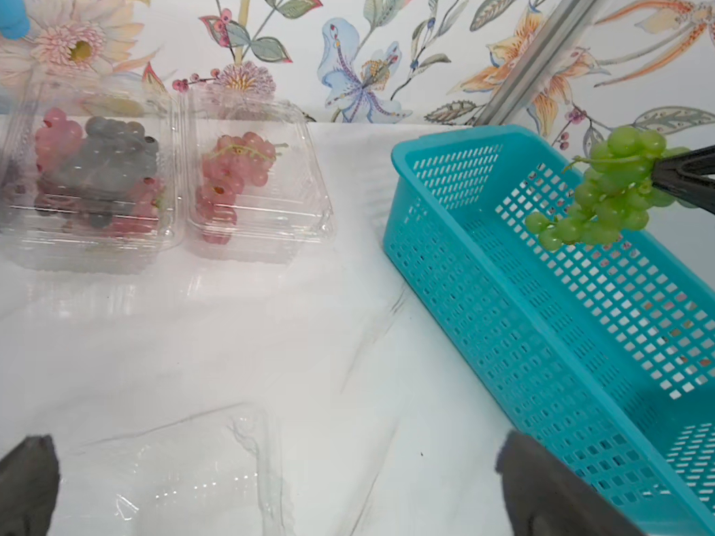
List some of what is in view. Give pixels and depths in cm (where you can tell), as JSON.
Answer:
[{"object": "dark-grape clamshell", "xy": [86, 180], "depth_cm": 28.6}, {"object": "red-grape clamshell", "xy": [247, 180]}, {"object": "open clamshell", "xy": [128, 499], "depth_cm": 26.7}, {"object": "teal perforated basket", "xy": [586, 344], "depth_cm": 55.2}]

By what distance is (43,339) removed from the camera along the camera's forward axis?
287 mm

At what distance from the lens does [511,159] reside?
22.84 inches

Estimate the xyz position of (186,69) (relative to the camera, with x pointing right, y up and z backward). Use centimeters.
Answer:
(-18.1, 19.7, -44.2)

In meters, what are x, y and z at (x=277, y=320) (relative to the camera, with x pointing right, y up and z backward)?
(-0.070, -0.040, -0.387)

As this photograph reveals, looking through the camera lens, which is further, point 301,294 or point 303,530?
point 301,294

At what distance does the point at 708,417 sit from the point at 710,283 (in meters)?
0.20

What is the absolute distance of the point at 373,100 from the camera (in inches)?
24.90

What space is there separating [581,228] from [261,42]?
34.8 cm

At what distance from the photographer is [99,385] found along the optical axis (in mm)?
291

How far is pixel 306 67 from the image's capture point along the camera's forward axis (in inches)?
20.67

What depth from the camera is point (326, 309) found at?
418 mm

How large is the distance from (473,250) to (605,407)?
124 millimetres

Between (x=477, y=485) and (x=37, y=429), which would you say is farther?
(x=477, y=485)

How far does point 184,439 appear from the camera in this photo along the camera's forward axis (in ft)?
0.99

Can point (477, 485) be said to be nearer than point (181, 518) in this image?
No

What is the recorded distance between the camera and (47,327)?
29.2 centimetres

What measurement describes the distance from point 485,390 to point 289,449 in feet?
0.65
